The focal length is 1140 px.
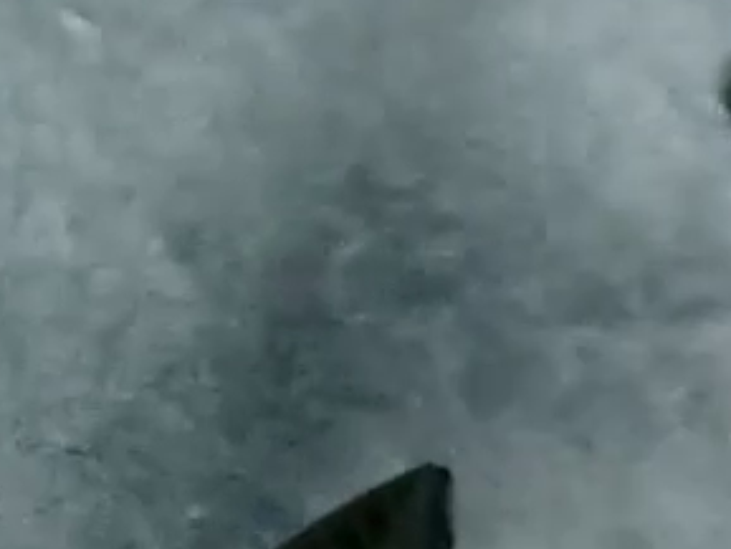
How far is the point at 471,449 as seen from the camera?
0.230 m

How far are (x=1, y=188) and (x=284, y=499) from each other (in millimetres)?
87

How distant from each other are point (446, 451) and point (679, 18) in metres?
0.129

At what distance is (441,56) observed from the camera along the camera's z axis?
0.887ft

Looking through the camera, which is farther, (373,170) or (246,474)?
(373,170)

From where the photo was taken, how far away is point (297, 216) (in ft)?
0.821

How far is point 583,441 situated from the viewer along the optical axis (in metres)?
0.233

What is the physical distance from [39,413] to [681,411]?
0.128m

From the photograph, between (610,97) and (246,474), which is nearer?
(246,474)

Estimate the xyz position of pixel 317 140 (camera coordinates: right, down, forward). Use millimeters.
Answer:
(-10, -30, 258)

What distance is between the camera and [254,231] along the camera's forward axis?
0.248m

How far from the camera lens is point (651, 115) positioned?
268mm

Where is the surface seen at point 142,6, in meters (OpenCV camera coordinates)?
(-0.049, -0.060, 0.269)

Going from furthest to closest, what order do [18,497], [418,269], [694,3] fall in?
[694,3]
[418,269]
[18,497]

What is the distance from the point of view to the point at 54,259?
0.242m

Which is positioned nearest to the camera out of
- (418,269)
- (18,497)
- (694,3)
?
(18,497)

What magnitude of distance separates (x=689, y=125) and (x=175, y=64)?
0.120 meters

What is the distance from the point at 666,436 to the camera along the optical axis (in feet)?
0.769

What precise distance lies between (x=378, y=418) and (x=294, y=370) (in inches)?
0.77

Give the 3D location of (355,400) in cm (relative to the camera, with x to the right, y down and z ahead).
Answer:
(-0.2, 2.6, 23.3)

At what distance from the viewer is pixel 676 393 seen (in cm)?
23.9
